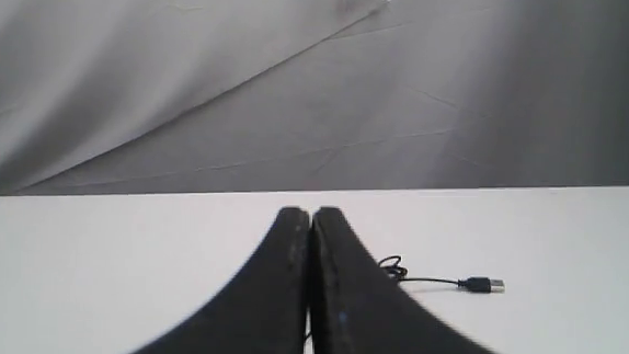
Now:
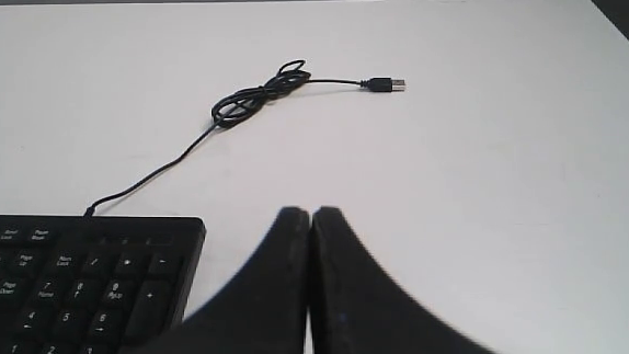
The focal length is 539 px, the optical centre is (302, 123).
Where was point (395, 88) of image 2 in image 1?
[493, 288]
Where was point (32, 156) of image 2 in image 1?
hidden
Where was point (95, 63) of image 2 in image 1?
[210, 252]
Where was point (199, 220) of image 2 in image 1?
out of view
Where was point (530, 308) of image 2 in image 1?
out of view
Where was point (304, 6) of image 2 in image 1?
[396, 195]
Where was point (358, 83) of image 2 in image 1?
[456, 283]
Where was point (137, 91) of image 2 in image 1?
hidden
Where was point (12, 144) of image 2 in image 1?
[138, 335]
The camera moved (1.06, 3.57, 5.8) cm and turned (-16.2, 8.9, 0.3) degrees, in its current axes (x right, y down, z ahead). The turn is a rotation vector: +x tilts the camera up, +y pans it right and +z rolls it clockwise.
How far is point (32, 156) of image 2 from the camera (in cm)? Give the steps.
Match in image 1: hidden, so can't triangulate
Depth ≈ 44.3 cm
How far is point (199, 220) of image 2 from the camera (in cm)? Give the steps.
Match in image 1: out of view, so can't triangulate
Depth ≈ 34.6 cm
